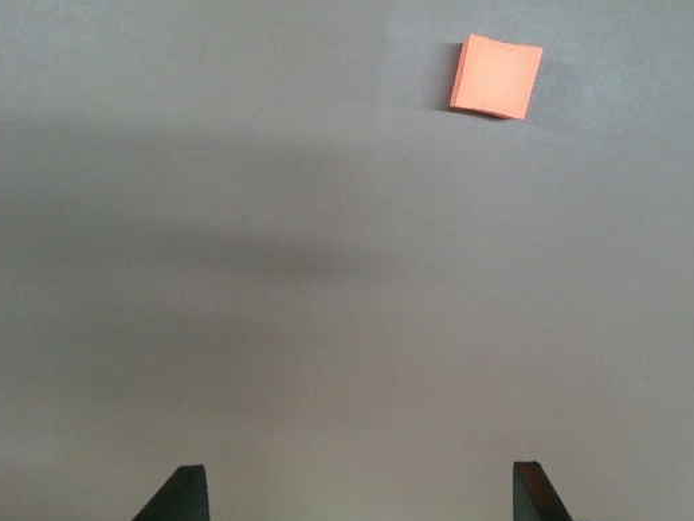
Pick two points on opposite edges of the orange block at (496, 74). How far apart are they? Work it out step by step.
Physical size ≈ 5.9 cm
Endpoints: (489, 114), (502, 42)
Size in pixels = √((502 − 489)² + (114 − 42)²) = 73 px
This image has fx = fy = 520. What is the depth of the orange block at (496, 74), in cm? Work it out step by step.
Depth = focal length × physical size ÷ size in pixels = 520 × 5.9 ÷ 73 = 42.0 cm
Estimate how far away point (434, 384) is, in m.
0.60
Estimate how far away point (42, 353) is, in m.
0.61
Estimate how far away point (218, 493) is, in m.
0.66
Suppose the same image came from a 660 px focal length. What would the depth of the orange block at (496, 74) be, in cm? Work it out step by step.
Depth = focal length × physical size ÷ size in pixels = 660 × 5.9 ÷ 73 = 53.3 cm
